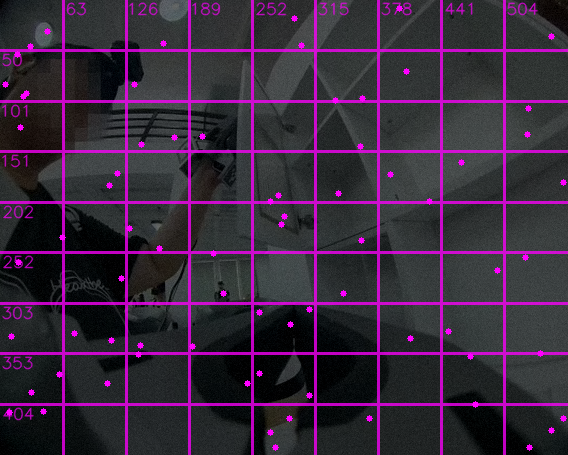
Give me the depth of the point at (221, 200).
~248.0 centimetres
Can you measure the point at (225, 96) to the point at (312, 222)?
~391.0 centimetres
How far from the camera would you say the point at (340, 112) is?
~33.2 centimetres
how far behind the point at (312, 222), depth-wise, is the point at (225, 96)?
~232.2 centimetres
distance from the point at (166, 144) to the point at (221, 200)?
~112.7 centimetres
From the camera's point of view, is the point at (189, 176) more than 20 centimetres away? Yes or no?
yes
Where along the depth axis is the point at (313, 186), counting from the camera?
~58.3 centimetres
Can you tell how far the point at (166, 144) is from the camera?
~161.9 centimetres
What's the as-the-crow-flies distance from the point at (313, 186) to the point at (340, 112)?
~28.4 centimetres
